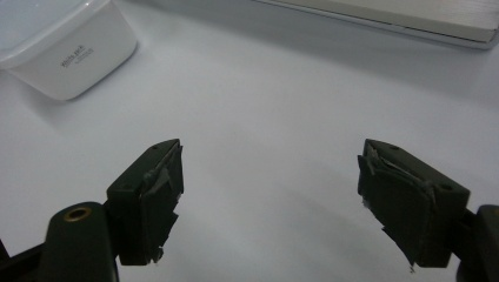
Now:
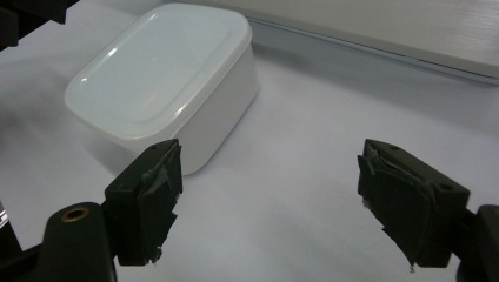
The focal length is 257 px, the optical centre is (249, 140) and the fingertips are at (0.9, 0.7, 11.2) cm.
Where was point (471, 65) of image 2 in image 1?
[459, 29]
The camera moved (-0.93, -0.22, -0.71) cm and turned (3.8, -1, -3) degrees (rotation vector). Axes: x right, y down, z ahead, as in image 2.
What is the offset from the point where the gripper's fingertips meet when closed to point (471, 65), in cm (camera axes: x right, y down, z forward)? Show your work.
In image 1: (459, 29)
Lens distortion: small
Without the rotation = (459, 29) rotated by (-3.8, 1, 3) degrees = (466, 58)
Shift in y = 58 − 65 = -7 px, too small to triangulate
Depth by eye ≈ 17.8 cm
Right of the camera ≈ 15.6 cm
Down from the camera ≈ -5.3 cm
From the fingertips = (right, down, depth) − fingertips = (15.6, -5.3, 17.8) − (0.9, 0.7, 11.2) = (14.7, -6.0, 6.6) cm
Would closing now pinch that exact spot? no
